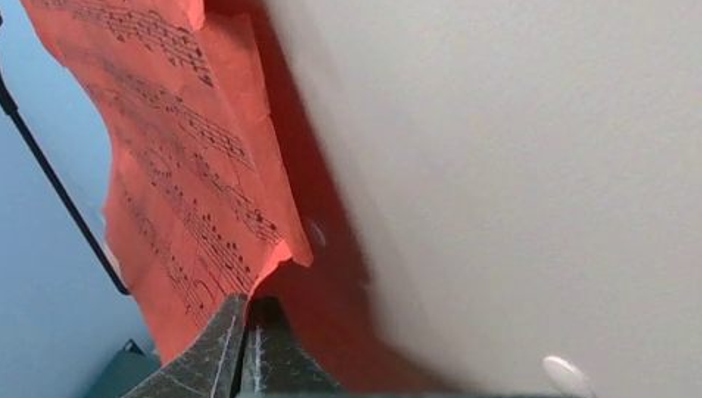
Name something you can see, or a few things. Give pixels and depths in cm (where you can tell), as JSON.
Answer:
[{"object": "red sheet-music page", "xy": [187, 143]}, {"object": "pink desk", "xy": [599, 173], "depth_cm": 6.7}]

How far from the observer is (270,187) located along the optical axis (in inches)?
4.63

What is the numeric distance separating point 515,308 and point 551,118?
0.035m

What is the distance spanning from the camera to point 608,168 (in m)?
0.065

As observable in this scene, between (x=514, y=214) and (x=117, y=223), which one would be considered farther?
(x=117, y=223)

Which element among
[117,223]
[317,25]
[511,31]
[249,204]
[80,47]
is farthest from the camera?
[117,223]

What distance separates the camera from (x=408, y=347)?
0.133 metres

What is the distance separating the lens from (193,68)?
11.8 cm

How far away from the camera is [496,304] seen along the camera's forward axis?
9.7 cm

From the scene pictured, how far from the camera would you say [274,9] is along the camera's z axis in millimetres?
97

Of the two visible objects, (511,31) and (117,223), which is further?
(117,223)

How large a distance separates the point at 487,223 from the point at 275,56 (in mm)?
44

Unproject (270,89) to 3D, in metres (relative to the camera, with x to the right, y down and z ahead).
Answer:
(-0.014, -0.019, 0.112)

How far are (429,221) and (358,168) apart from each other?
0.015 m

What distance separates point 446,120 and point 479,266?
25mm

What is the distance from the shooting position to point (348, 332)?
156mm

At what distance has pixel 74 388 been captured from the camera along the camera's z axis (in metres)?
0.745

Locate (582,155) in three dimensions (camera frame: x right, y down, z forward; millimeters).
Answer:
(23, -4, 67)
